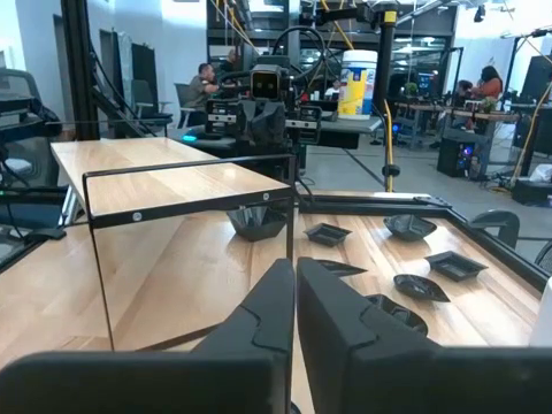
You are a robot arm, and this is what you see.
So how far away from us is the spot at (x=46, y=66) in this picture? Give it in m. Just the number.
4.947

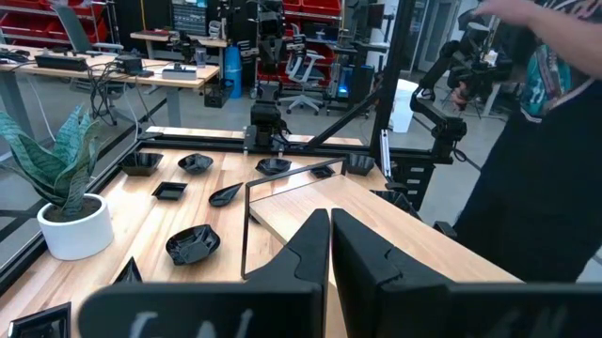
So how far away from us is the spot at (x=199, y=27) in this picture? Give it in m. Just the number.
3.795

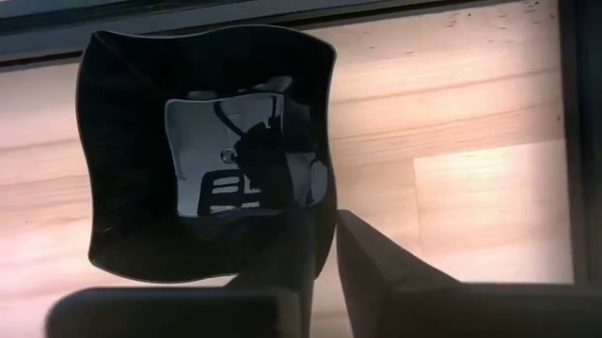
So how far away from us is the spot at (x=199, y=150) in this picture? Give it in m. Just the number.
0.129

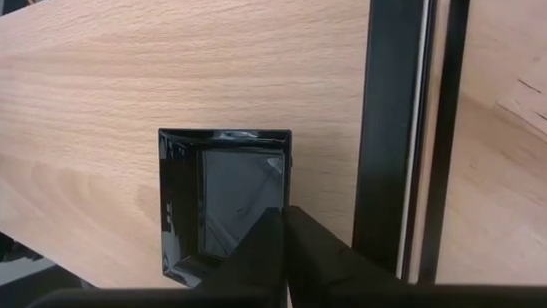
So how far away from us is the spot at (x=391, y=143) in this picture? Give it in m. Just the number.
0.079

